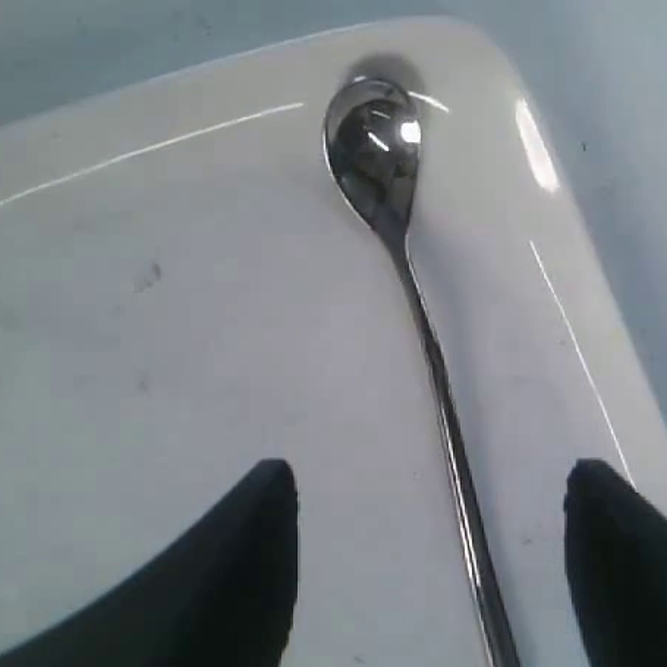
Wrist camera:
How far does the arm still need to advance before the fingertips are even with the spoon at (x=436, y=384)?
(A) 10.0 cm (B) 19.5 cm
A
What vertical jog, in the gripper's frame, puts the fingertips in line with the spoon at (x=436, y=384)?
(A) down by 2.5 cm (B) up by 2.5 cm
A
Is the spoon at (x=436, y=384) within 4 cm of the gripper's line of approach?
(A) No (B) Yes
B
